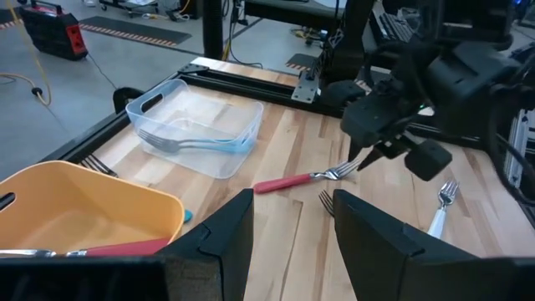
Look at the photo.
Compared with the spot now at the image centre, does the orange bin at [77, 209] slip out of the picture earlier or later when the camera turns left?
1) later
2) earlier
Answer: 1) later
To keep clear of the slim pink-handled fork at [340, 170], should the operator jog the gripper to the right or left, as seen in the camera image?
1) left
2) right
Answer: 1) left
